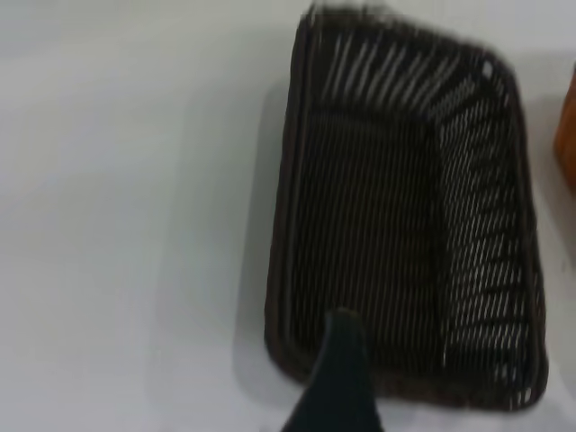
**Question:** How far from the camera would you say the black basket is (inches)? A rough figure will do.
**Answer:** 19 inches

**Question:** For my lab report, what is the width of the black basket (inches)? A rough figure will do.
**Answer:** 8 inches

